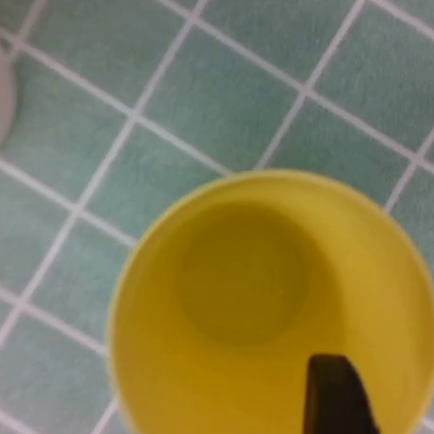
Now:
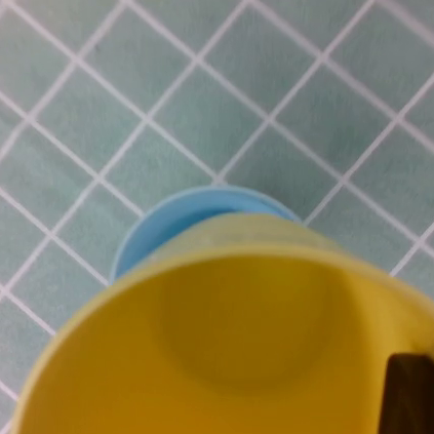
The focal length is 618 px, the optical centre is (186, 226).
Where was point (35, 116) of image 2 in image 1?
out of view
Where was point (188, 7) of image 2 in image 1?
out of view
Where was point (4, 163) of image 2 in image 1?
out of view
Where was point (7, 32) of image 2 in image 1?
out of view
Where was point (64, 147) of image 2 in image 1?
out of view
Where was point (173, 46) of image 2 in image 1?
out of view
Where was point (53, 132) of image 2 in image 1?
out of view
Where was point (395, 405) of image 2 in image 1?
on the gripper
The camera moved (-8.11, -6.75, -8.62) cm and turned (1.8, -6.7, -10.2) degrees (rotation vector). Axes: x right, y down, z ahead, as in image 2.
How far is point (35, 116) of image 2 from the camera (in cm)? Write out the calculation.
Same point in image 1: out of view, so can't triangulate
Estimated depth ≈ 33.4 cm
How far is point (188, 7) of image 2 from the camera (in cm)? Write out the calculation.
Same point in image 1: out of view, so can't triangulate
Estimated depth ≈ 32.7 cm
